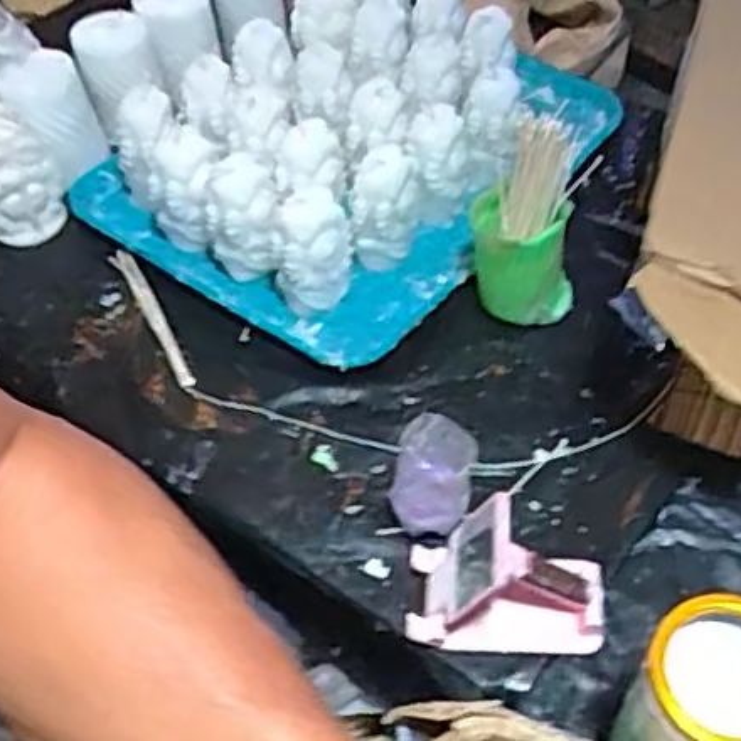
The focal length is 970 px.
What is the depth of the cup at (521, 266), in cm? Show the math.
Opposite edges: (496, 191), (496, 318)
True span ≈ 10.3 cm
Span in pixels = 318 − 191 = 127 px
Depth = focal length × true span ÷ span in pixels = 970 × 10.3 ÷ 127 = 78.7 cm
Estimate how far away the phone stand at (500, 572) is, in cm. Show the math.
Opposite edges: (410, 567), (600, 567)
True span ≈ 12.1 cm
Span in pixels = 600 − 410 = 190 px
Depth = focal length × true span ÷ span in pixels = 970 × 12.1 ÷ 190 = 61.8 cm
